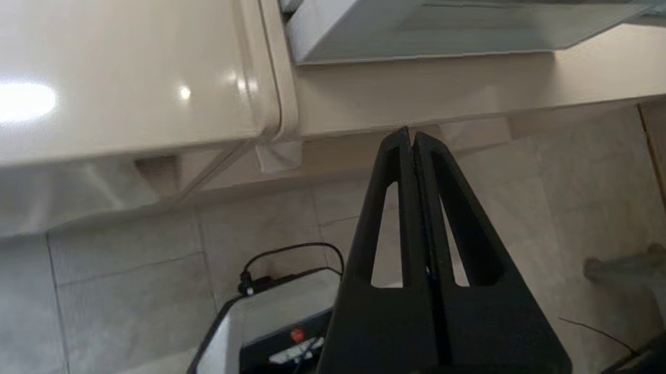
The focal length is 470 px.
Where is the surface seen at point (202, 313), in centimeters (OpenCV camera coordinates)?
(-33.5, 32.9, 126.2)

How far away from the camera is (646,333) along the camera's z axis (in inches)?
79.32

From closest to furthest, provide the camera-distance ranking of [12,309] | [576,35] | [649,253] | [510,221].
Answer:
1. [576,35]
2. [12,309]
3. [510,221]
4. [649,253]

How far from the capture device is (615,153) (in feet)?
6.548

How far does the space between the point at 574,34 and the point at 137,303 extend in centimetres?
111.4

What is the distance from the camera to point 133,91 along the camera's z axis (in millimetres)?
376

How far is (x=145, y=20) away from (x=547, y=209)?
1754 mm

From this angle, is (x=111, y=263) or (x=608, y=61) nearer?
(x=608, y=61)

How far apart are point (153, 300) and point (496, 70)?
1.014 meters

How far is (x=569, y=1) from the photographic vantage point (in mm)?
408

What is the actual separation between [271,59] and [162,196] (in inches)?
20.47

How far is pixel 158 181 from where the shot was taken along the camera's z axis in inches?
33.14

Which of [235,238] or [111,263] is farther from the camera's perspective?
[235,238]

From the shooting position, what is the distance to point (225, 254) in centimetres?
129.3

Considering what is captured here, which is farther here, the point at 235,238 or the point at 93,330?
the point at 235,238

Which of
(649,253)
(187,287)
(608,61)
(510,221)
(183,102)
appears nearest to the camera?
(183,102)

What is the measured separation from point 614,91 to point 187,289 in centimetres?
106.4

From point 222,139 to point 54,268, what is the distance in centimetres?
93.2

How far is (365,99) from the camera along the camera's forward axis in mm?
465

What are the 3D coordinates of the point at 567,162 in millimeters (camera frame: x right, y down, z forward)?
(974, -99, 1872)

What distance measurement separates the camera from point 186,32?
0.400m

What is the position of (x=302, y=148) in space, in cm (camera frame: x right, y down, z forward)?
(-6.1, -7.7, 94.9)

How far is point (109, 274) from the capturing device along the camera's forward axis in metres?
1.172
